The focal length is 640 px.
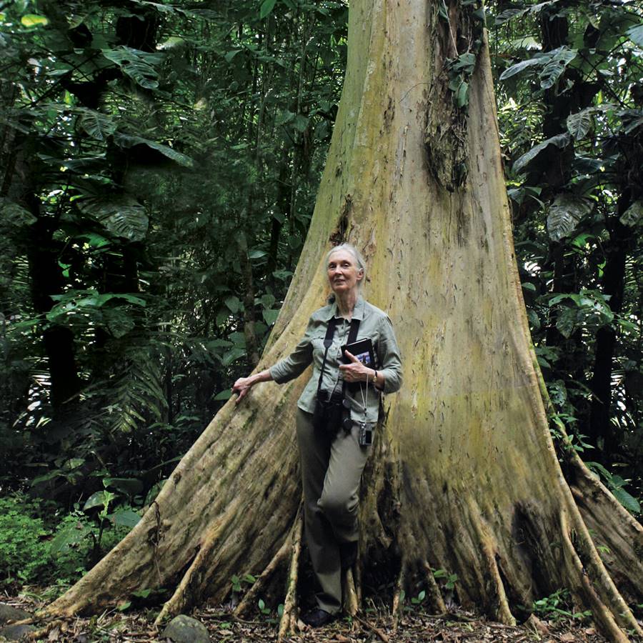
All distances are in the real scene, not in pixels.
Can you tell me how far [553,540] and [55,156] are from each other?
16.2ft

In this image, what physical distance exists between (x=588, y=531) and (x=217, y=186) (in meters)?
4.31

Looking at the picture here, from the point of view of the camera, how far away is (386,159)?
14.9 ft

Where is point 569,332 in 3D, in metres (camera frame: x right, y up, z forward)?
(2.18, -0.10, 5.62)

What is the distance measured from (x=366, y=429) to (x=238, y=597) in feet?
4.67

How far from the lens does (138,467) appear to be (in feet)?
19.7

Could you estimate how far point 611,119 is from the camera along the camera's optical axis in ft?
21.7

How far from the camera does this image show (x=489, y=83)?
4.97 metres

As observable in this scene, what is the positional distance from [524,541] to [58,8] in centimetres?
538

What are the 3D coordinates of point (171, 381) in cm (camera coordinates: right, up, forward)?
(-154, -62, 660)

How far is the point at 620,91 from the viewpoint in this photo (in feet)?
22.3

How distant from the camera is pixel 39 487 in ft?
18.0

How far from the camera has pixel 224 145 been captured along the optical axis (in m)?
6.43

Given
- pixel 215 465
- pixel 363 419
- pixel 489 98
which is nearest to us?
pixel 363 419

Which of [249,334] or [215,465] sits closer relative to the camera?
[215,465]

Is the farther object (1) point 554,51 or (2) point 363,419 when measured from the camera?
(1) point 554,51

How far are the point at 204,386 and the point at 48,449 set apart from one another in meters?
1.58

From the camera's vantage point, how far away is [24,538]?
14.9 ft

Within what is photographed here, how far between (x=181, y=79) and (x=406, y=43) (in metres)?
2.79

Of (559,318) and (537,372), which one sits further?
(559,318)

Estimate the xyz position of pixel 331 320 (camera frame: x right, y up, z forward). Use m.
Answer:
(0.06, 0.01, 3.68)

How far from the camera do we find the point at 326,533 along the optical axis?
3.76 meters

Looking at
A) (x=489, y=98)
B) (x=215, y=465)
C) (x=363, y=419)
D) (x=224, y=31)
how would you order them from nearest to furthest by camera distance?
(x=363, y=419), (x=215, y=465), (x=489, y=98), (x=224, y=31)
